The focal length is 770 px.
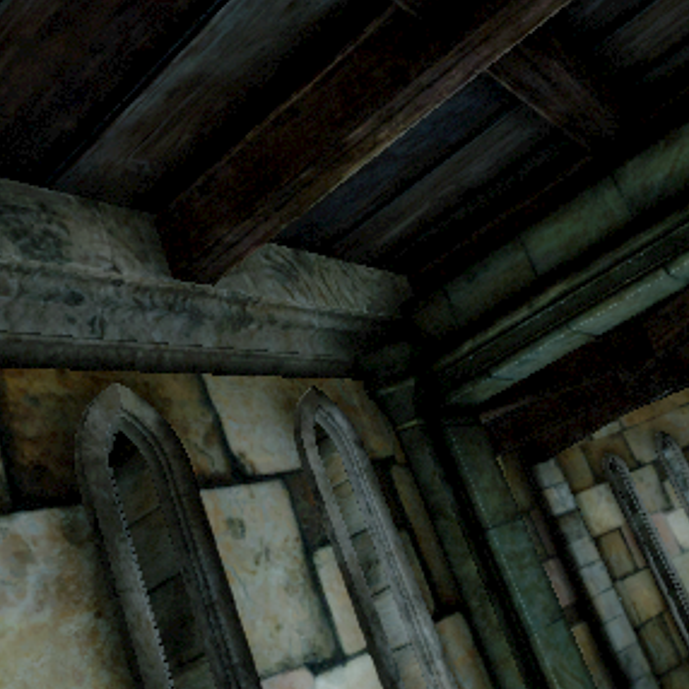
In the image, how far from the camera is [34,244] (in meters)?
2.56

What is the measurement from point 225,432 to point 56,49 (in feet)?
4.54

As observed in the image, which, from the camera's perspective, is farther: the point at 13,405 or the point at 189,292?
the point at 189,292

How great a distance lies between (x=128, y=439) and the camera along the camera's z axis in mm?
2665

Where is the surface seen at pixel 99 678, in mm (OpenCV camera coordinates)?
(-638, 902, 2182)

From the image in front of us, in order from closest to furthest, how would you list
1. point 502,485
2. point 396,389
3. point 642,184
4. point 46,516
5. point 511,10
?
point 511,10
point 46,516
point 642,184
point 396,389
point 502,485

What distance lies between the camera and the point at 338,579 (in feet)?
9.83

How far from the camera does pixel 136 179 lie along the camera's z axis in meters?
2.81

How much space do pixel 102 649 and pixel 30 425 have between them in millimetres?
683

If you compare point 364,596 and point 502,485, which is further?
point 502,485

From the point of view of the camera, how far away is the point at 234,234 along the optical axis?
2778 mm

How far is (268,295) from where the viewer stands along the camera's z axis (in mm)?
3290

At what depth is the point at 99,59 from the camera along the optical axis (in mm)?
2285

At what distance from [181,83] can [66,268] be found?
0.69 metres

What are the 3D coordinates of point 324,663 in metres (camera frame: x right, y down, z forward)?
(-0.06, 1.13, 2.74)

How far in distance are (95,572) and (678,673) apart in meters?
9.51

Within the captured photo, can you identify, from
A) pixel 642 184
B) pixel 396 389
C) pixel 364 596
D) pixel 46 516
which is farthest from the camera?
pixel 396 389

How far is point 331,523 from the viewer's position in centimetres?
307

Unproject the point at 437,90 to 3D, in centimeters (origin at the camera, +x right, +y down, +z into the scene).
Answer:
(30, -78, 238)

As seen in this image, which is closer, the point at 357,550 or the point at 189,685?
the point at 189,685

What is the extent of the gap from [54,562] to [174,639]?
19.7 inches

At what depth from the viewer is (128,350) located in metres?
2.82

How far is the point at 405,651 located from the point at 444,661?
0.17 meters
